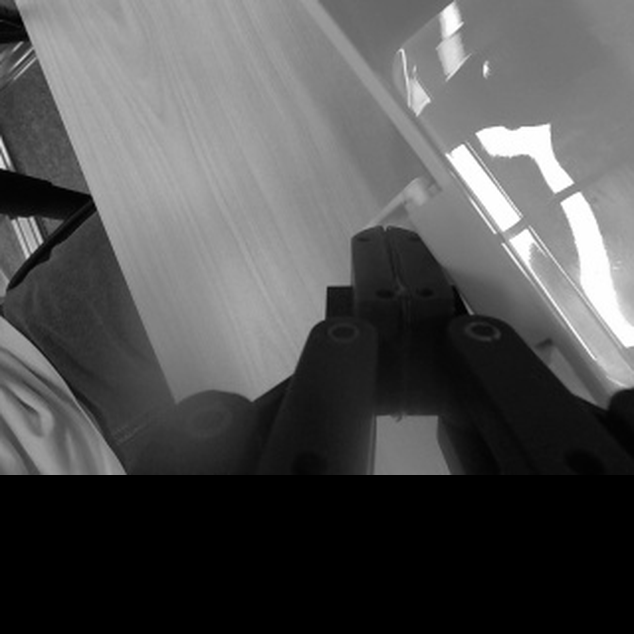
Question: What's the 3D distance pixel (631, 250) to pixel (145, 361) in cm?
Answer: Straight line: 34.4 cm.

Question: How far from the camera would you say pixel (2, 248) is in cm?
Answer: Roughly 126.3 cm from the viewpoint.

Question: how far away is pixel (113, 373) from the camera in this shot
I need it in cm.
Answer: I'd estimate 37.0 cm.

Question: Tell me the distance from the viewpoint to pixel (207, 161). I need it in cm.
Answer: It's about 25.0 cm away.

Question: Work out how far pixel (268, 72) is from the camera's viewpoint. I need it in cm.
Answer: Close to 23.4 cm.

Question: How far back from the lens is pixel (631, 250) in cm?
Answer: I'd estimate 17.0 cm.

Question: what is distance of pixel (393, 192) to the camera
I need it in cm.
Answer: It's roughly 20.9 cm from the lens.

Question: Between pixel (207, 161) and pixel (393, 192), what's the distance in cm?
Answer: Looks like 11.0 cm.

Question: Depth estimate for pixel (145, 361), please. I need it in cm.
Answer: I'd say 36.1 cm.

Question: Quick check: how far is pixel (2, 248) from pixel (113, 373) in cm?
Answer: I'd say 114.1 cm.

